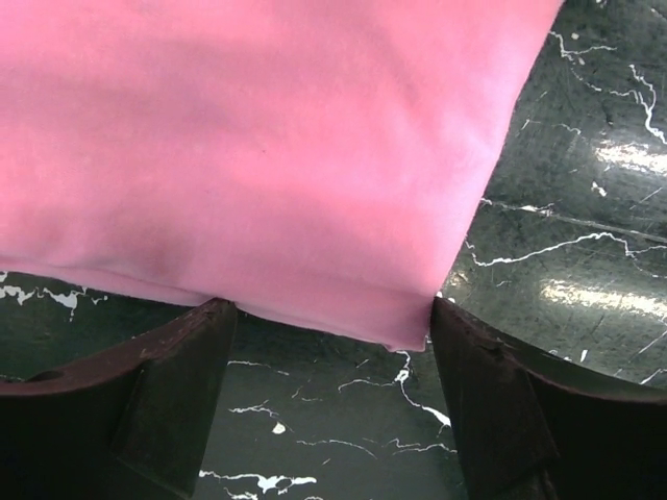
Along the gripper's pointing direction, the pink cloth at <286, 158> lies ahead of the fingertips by 2.0 cm.
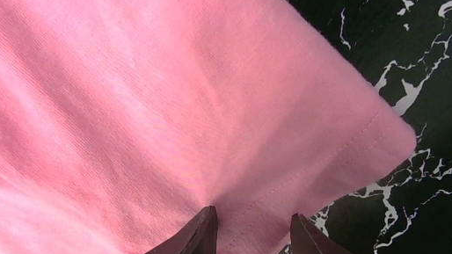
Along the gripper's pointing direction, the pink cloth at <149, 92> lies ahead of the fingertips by 2.3 cm.
